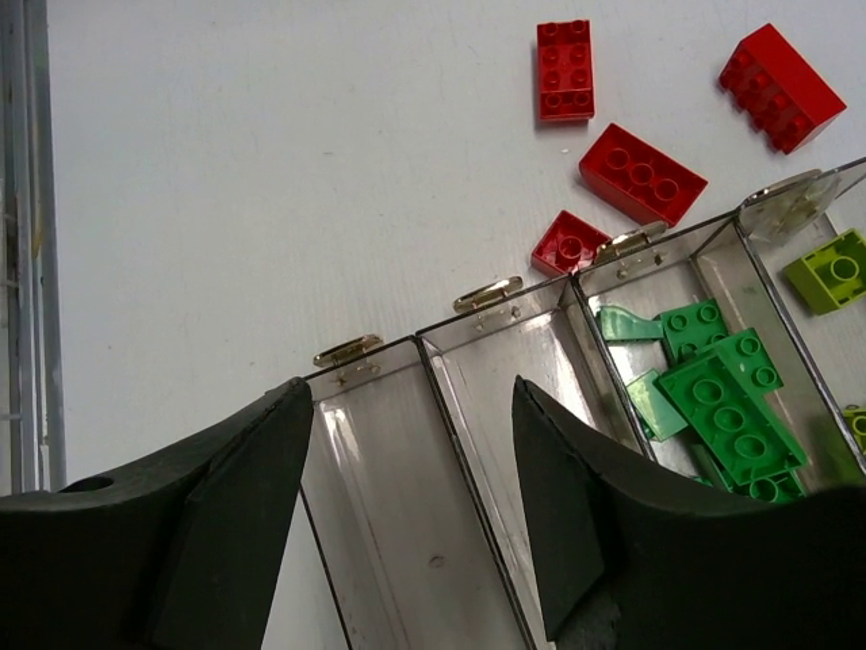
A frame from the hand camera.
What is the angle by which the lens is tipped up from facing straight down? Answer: 14°
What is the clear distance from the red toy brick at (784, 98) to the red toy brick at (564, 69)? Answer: 7.4 cm
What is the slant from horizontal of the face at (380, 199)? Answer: 0°
